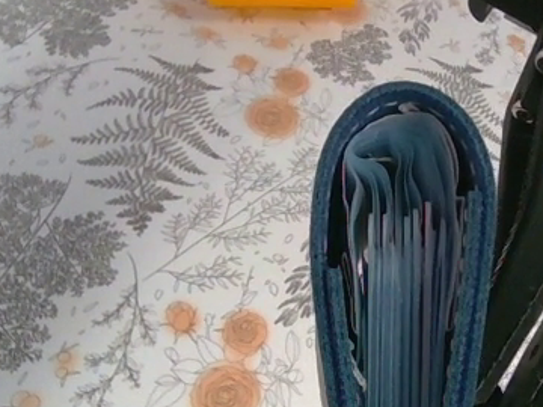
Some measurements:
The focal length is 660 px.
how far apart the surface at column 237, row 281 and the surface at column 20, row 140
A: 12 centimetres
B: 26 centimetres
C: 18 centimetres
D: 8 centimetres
C
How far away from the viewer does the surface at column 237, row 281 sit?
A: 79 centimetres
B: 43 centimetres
B
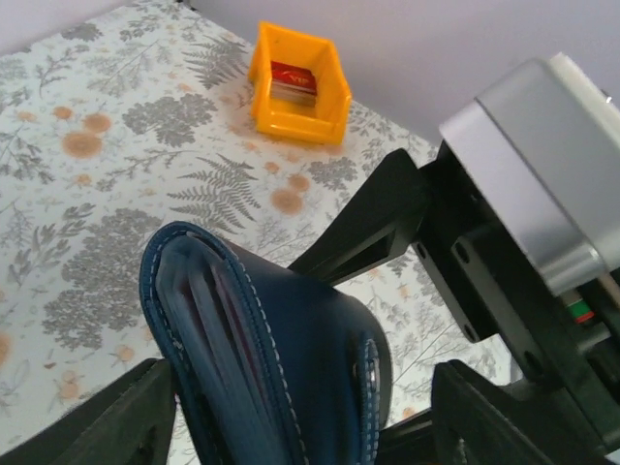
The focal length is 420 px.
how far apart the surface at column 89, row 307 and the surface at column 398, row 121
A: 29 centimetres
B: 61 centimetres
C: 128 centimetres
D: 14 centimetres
B
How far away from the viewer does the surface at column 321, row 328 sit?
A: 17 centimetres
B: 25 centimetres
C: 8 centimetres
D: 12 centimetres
D
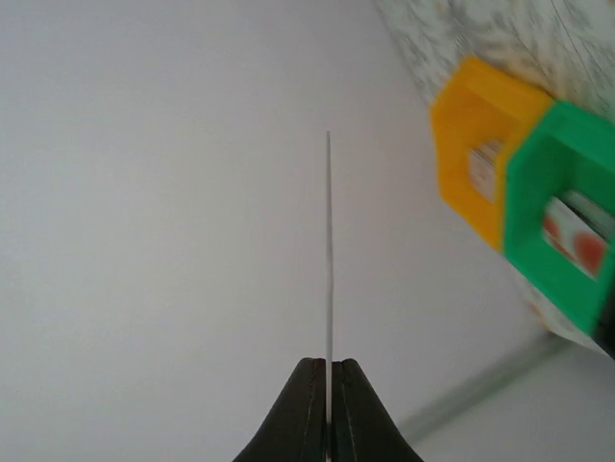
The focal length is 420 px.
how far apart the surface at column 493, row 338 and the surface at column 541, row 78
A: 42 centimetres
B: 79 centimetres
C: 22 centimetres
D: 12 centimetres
A
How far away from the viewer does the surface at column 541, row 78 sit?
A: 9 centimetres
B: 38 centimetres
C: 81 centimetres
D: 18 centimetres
B
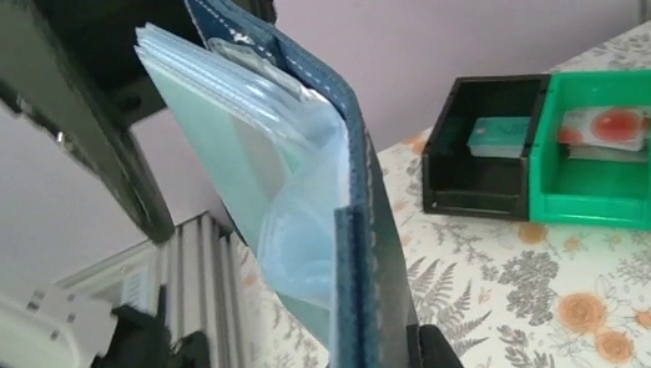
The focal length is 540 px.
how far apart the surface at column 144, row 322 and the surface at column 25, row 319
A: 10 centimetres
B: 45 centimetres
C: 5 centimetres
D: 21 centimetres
A
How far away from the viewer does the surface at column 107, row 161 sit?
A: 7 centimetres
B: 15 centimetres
B
